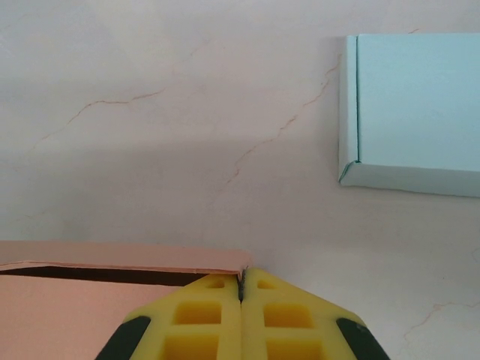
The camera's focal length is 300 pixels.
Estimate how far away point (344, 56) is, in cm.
21.8
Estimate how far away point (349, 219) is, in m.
0.214
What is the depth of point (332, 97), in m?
0.244
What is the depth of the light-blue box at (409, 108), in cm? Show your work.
Physical size ≈ 10.9 cm
Endpoints: (409, 34), (409, 190)
Apparent size = 190 - 34 = 156 px
Distance = focal length * physical size / apparent size = 300 * 10.9 / 156 = 21.0 cm
